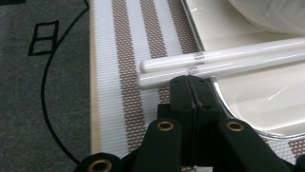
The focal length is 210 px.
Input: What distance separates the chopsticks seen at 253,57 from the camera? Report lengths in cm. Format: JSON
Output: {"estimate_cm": 11.8}
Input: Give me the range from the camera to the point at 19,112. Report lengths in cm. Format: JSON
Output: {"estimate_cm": 88.9}
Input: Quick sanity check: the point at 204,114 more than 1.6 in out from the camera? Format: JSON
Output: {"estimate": true}
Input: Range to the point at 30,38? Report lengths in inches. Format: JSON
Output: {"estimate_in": 41.7}
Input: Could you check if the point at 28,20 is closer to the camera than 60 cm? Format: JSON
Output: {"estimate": false}
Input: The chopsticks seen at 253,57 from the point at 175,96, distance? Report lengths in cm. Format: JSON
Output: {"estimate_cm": 6.6}
